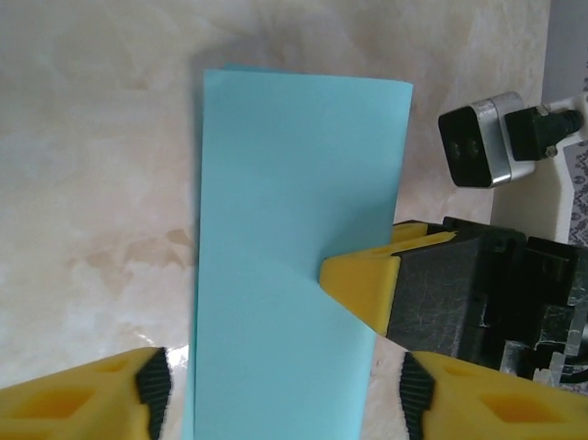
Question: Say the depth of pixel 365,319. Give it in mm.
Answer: 166 mm

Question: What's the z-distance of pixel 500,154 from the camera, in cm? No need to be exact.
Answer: 18 cm

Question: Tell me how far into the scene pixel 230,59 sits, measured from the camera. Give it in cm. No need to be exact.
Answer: 20 cm

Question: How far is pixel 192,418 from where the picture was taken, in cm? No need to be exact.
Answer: 20 cm

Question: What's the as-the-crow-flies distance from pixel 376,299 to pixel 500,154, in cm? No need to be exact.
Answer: 9 cm

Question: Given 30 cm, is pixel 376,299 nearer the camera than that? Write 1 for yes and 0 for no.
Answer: 1

